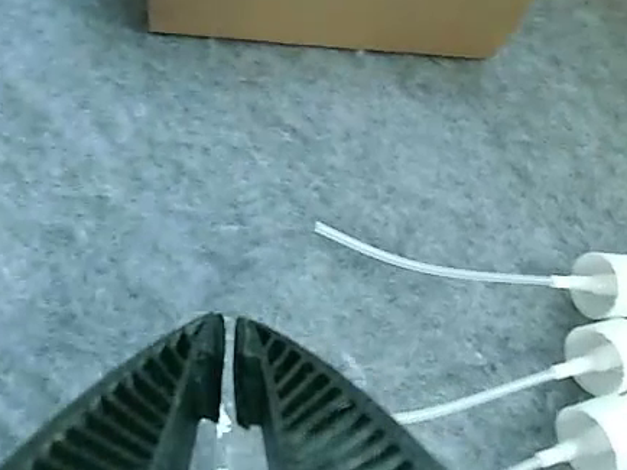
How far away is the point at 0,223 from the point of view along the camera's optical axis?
20.0 centimetres

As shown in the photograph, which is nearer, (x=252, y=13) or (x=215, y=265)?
(x=215, y=265)

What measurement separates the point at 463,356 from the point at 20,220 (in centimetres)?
15.0

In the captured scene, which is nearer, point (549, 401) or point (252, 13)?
point (549, 401)

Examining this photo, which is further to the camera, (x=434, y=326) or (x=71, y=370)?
(x=434, y=326)

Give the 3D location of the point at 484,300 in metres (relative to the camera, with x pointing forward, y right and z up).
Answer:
(0.232, 0.059, -0.022)

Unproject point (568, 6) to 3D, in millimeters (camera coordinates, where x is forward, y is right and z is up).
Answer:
(324, 125, 112)

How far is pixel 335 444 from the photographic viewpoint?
0.094 m

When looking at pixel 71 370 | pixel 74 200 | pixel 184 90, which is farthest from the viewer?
pixel 184 90

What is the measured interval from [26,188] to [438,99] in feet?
0.541

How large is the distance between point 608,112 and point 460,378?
0.152m

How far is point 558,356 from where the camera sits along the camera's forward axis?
0.229 m

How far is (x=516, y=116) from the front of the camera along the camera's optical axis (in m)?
0.279

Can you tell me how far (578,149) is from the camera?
0.914 feet

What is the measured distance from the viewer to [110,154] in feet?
0.728

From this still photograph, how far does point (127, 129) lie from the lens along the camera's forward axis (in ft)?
0.750

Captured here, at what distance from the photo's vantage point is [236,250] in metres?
0.217

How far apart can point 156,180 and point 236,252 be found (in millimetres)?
38

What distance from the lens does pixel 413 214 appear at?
24.1 cm

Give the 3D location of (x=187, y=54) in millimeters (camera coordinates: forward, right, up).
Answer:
(251, -50, 71)

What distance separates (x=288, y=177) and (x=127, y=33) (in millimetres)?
87

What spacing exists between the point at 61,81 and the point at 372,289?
134 mm

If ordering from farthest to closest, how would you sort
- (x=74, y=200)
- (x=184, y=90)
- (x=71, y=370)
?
(x=184, y=90) > (x=74, y=200) > (x=71, y=370)
